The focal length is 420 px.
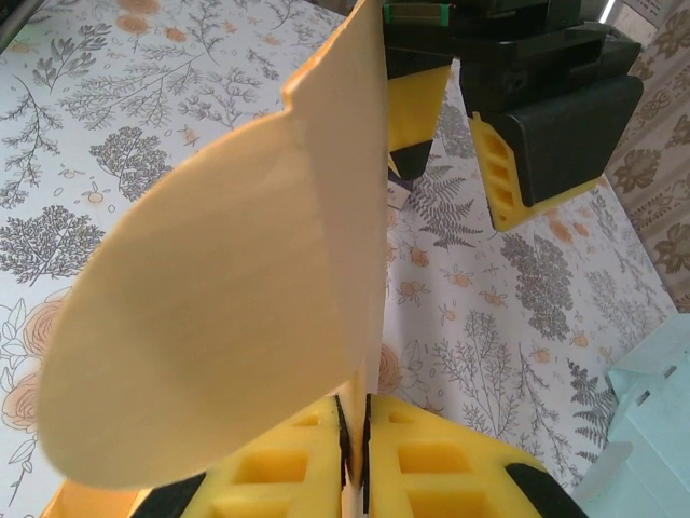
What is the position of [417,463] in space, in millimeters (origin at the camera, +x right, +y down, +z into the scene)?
(12, 35, 71)

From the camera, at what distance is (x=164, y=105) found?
364 millimetres

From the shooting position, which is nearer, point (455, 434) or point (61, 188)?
point (455, 434)

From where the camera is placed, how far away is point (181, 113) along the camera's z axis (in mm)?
366

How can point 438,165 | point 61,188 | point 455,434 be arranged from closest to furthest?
point 455,434 → point 61,188 → point 438,165

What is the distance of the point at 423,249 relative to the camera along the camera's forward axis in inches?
15.12

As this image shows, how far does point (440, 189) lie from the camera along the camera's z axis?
444 millimetres

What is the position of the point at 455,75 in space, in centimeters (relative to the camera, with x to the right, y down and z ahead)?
(15.6, -26.7, 60.8)

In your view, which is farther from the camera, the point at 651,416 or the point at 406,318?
the point at 651,416

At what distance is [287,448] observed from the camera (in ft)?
0.23

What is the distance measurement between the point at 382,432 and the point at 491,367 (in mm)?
292

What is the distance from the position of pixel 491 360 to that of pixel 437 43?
0.887 ft

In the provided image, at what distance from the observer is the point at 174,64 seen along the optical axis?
398 millimetres

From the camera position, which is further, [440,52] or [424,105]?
[424,105]

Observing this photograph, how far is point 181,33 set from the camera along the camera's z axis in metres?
0.43

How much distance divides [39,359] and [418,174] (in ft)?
0.77

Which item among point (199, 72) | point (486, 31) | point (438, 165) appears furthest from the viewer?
point (438, 165)

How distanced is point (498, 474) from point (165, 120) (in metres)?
0.38

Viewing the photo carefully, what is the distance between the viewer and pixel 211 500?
5.6cm

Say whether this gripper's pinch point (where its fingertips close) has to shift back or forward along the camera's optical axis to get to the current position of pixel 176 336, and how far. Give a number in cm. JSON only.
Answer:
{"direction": "back", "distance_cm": 5.0}

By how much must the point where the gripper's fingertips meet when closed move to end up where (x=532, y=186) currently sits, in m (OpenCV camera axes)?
(0.062, -0.060, 0.050)

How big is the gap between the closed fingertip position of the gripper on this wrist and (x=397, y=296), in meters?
0.25

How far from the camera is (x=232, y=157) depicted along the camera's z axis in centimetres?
3.9

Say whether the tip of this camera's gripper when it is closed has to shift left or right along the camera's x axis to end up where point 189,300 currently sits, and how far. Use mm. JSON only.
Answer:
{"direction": "left", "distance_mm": 17}

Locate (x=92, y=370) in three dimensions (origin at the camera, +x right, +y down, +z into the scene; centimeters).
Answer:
(-2.5, 1.1, 4.1)

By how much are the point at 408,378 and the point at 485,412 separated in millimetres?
66

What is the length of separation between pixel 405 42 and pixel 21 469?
256mm
